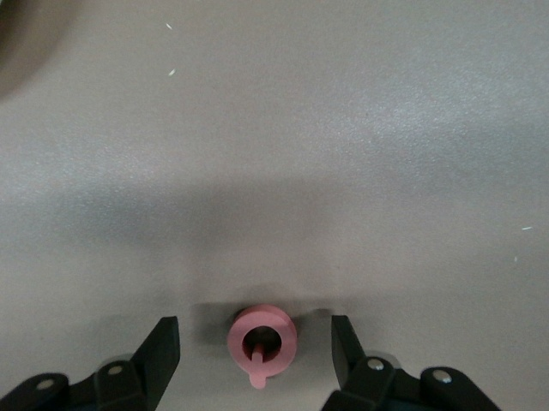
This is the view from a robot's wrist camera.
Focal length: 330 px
How far is the pink letter seen at (262, 345) from where the picture was taken?
A. 163 mm
B. 253 mm
Answer: A. 163 mm
How much distance separates the camera from pixel (424, 112)?
A. 83 mm
B. 147 mm
Answer: B. 147 mm
By what amount is pixel (442, 184) deeper than pixel (64, 384)?
A. 48 mm
B. 68 mm
C. 23 mm
D. 33 mm
Answer: A. 48 mm
I need to know: is pixel (103, 210) nearer the camera than pixel (347, 351) is?
A. No
B. Yes
Answer: A. No
Depth estimate for pixel (32, 276), please.
A. 164 mm
B. 85 mm
C. 318 mm
Answer: A. 164 mm
